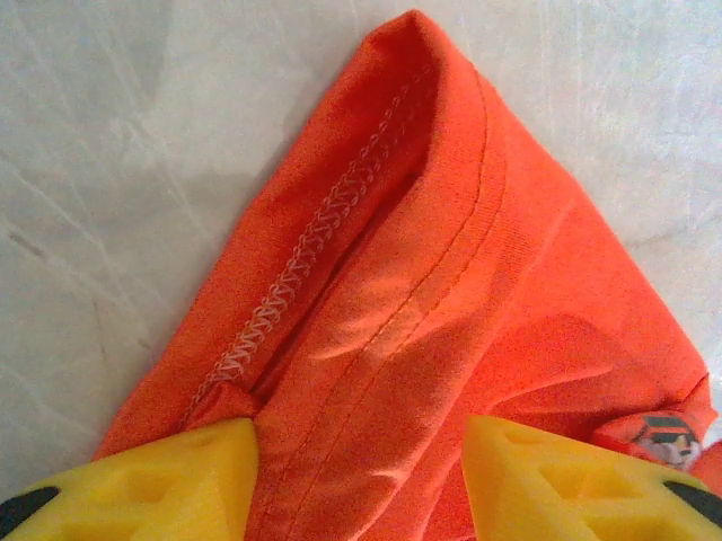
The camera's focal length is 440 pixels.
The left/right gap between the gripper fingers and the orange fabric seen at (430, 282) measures 0.5 inches to the right.
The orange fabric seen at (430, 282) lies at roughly 3.3 inches from the camera.
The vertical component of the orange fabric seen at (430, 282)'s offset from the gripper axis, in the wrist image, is 1.3 inches up.
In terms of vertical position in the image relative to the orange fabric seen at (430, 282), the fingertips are further down.
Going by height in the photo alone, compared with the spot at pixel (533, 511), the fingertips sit higher.
